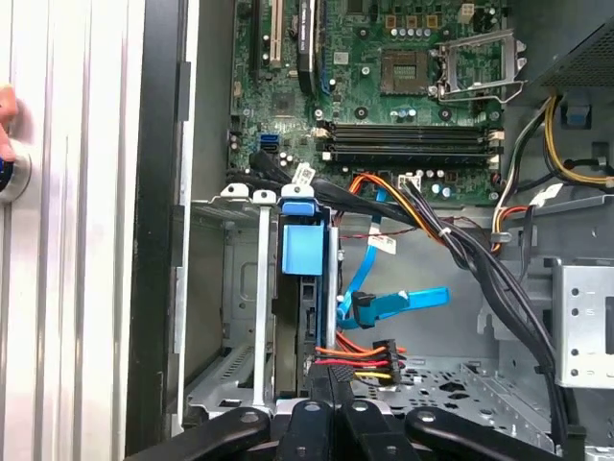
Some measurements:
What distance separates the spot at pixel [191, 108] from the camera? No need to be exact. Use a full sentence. The camera sees the spot at pixel [191, 108] at a depth of 20 cm.
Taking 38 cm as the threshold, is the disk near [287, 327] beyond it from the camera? no
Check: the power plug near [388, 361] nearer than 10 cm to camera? no
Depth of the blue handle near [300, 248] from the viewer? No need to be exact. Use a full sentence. The blue handle near [300, 248] is at a depth of 20 cm.
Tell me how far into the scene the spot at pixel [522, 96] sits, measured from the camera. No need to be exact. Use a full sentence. From the viewpoint of this photo, the spot at pixel [522, 96] is 33 cm away.
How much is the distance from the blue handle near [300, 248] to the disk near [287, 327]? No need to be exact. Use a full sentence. The distance of the blue handle near [300, 248] from the disk near [287, 327] is about 4 cm.
